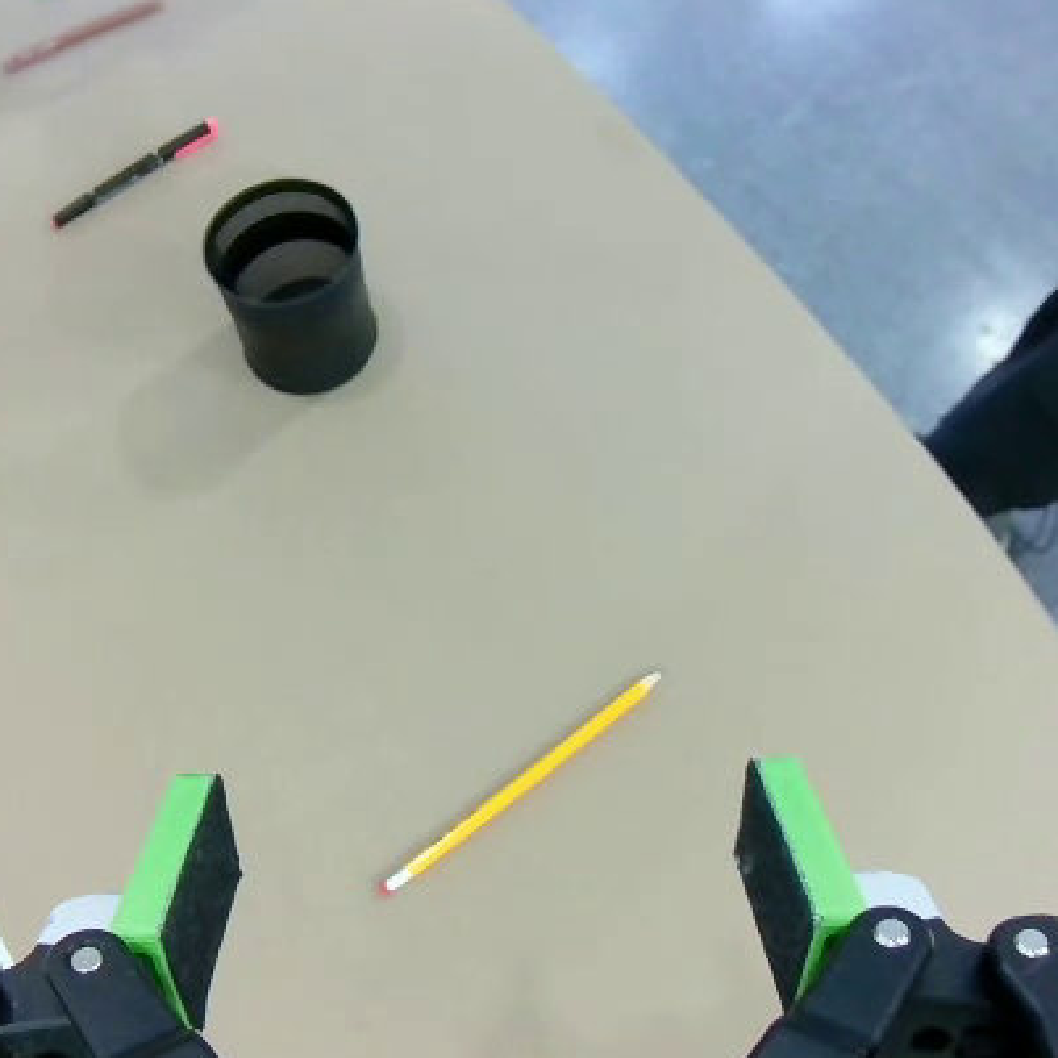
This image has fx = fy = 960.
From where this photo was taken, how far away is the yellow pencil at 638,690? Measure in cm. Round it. 48 cm
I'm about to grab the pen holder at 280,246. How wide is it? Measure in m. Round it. 0.07 m
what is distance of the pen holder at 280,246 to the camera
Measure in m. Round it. 0.53 m
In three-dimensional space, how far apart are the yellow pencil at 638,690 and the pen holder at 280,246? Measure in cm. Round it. 32 cm
